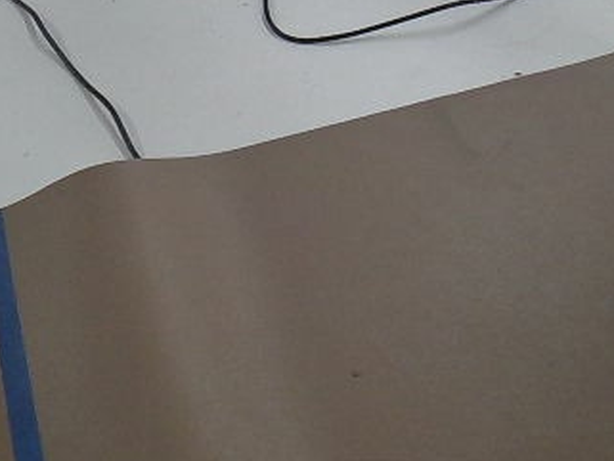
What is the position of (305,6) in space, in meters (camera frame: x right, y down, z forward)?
(-0.002, -0.146, 0.592)

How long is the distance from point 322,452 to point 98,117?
0.985 ft

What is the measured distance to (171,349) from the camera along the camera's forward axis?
327mm

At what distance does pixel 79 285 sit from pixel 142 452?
75 mm

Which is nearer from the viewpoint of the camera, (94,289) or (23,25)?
(94,289)

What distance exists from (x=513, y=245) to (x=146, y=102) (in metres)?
0.27

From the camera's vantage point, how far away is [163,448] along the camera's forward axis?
0.30 metres

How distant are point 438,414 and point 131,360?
0.11m

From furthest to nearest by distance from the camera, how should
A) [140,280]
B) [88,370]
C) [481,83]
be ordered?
[481,83] > [140,280] > [88,370]

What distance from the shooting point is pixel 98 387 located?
31.8 centimetres

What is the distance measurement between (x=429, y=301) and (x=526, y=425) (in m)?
0.06

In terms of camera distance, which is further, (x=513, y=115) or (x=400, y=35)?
(x=400, y=35)

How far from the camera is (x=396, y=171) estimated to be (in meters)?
0.38

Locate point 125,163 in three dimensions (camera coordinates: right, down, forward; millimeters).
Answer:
(-76, -28, 373)

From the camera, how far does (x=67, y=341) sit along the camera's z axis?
0.33 m

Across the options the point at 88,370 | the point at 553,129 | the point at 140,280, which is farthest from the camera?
the point at 553,129

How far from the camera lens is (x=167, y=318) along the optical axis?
335mm

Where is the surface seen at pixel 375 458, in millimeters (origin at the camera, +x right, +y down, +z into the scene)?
(24, 78, 304)

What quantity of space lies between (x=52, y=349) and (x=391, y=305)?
129 mm

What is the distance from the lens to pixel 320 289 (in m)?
0.34

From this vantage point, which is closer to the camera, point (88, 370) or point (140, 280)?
point (88, 370)

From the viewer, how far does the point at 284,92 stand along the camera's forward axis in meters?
0.55

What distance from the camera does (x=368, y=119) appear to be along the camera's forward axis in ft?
1.29
